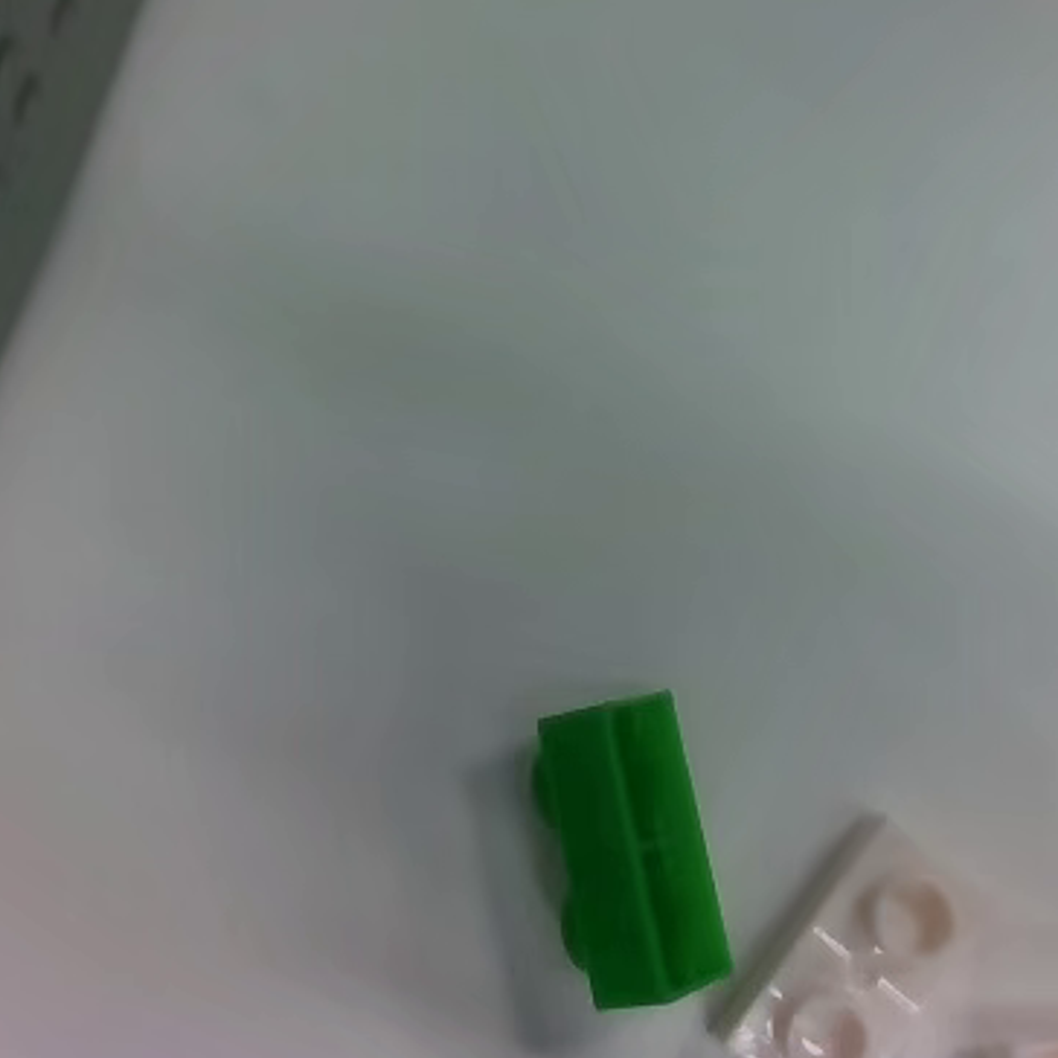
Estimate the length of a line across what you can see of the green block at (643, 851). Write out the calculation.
Real size ~ 1.6 cm
Opposite edges: (566, 868), (702, 839)
Size in pixels = sqrt((702 - 566)**2 + (868 - 839)**2) = 139 px
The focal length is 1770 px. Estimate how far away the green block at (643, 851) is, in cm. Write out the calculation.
Distance from the camera = focal length * real size / size in pixels = 1770 * 1.6 / 139 = 20.4 cm
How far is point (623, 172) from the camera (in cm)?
22.3
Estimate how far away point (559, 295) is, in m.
0.219
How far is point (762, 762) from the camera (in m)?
0.207
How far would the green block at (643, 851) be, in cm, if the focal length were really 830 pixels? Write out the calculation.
Distance from the camera = focal length * real size / size in pixels = 830 * 1.6 / 139 = 9.6 cm
